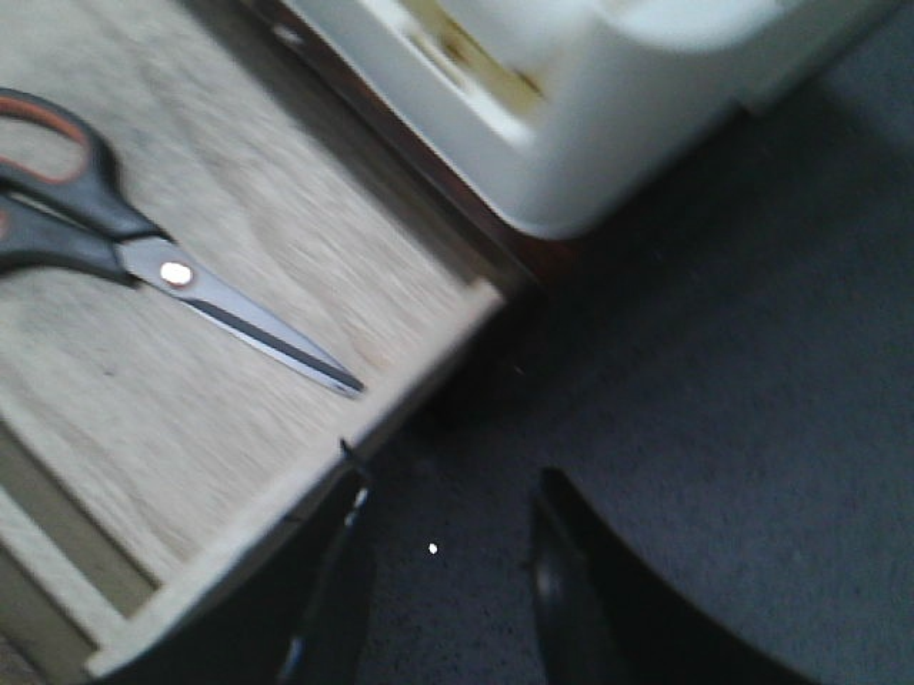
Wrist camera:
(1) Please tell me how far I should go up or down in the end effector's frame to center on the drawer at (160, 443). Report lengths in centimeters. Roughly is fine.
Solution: Move the gripper 5cm down.
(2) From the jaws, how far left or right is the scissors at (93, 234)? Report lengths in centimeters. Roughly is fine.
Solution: My estimate is 13cm left.
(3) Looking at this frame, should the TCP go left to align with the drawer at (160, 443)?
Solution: yes
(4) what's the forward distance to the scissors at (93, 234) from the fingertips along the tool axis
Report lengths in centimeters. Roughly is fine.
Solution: Roughly 15cm ahead of the tips.
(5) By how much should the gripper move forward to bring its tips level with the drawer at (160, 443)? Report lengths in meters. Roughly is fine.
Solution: 0.11m from the fingertips.
